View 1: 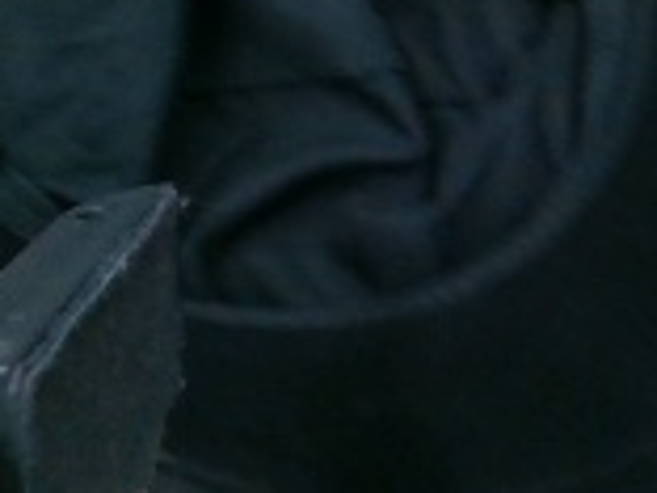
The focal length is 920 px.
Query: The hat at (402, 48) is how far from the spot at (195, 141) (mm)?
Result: 52mm
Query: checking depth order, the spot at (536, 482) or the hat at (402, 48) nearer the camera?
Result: I'd say the spot at (536, 482).
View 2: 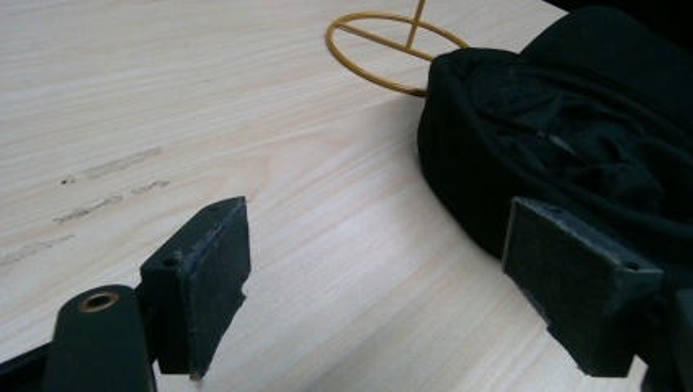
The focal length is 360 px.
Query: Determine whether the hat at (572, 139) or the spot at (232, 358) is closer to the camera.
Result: That would be the spot at (232, 358).
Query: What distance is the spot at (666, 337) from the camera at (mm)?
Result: I'd say 60mm.
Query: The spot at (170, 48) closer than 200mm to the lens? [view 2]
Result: no
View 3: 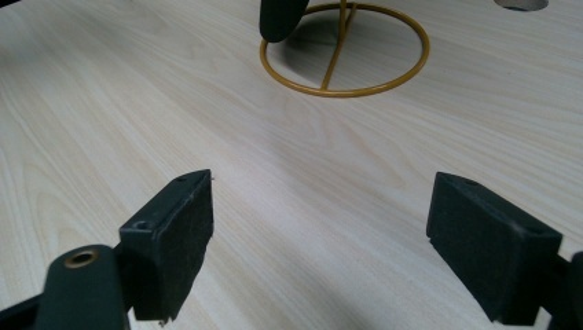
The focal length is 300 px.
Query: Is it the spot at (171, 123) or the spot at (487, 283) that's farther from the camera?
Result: The spot at (171, 123) is deeper.
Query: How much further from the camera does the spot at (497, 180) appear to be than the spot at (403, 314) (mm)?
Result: The spot at (497, 180) is farther by 37mm.
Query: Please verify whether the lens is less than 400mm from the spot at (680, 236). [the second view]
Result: yes
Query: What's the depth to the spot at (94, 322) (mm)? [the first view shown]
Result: Looks like 78mm.
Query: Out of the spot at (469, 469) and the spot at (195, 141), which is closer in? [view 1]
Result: The spot at (469, 469) is the nearer one.
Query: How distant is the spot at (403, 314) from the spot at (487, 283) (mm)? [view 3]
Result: It comes to 82mm.
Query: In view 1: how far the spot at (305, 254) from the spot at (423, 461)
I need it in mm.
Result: 51mm
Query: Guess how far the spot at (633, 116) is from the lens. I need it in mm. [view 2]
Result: It's roughly 266mm from the lens.
